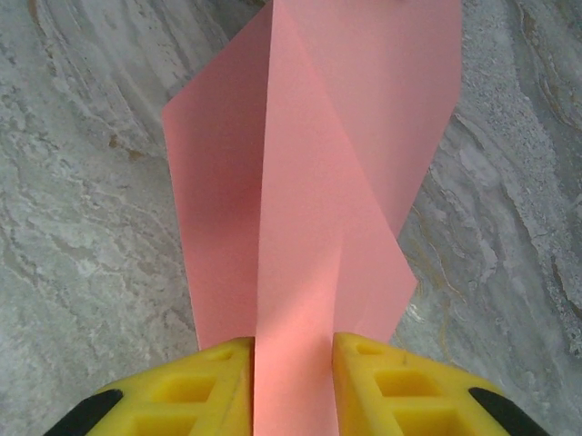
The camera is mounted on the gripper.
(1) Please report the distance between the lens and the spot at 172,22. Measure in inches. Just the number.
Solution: 5.3
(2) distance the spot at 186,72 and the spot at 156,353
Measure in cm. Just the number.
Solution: 9.8
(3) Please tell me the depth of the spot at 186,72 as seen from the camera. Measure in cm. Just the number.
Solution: 13.1
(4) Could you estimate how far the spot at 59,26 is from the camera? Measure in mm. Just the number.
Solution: 120
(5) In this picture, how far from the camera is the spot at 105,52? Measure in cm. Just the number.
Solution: 12.3
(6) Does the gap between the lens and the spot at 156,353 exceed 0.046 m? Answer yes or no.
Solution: Yes.
